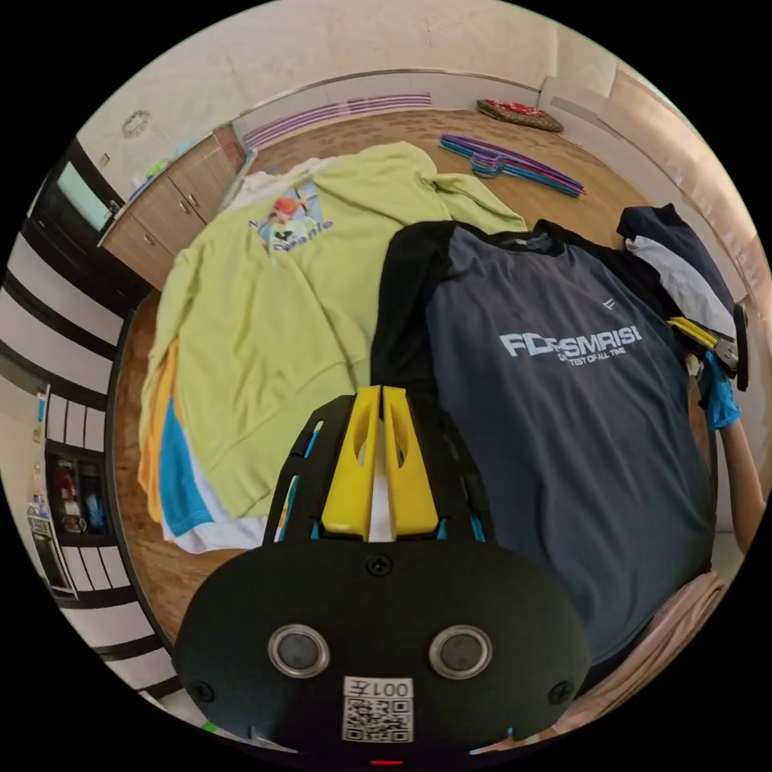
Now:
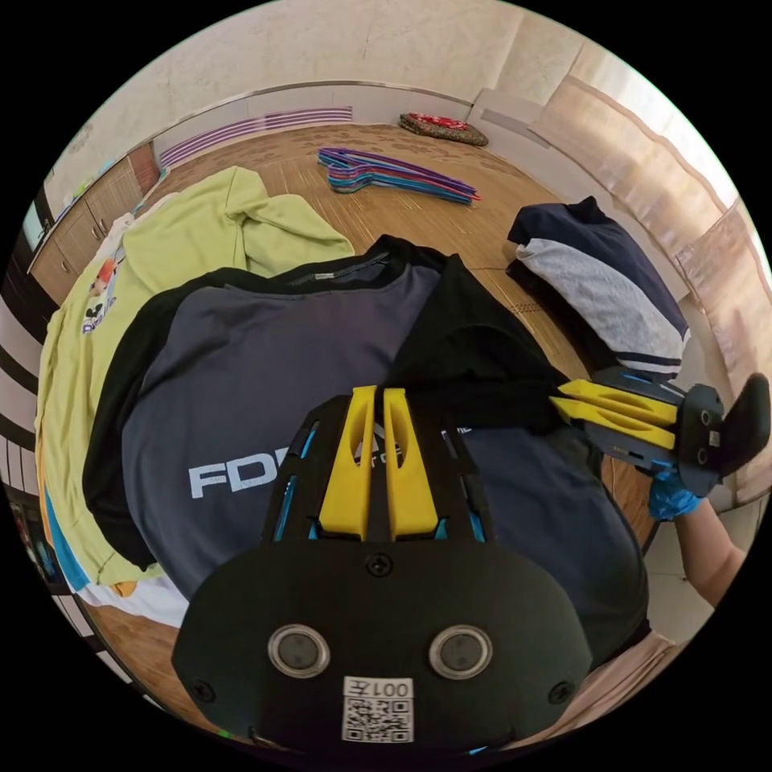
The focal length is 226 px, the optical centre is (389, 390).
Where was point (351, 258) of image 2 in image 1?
[527, 232]
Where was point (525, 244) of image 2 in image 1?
[632, 239]
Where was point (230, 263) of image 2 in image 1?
[444, 218]
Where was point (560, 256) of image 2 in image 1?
[657, 251]
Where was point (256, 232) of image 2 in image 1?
[456, 200]
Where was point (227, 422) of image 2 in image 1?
[505, 321]
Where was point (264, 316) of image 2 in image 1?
[499, 260]
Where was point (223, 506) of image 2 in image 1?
[518, 372]
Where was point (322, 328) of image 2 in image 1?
[539, 276]
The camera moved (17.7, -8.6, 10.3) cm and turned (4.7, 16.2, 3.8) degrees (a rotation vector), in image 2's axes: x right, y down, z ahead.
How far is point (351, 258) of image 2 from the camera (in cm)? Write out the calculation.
In image 1: (527, 232)
Lens distortion: too large to triangulate
Depth by eye ≈ 25.7 cm
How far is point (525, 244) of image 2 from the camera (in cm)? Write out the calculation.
In image 1: (632, 239)
Lens distortion: too large to triangulate
Depth by eye ≈ 27.8 cm
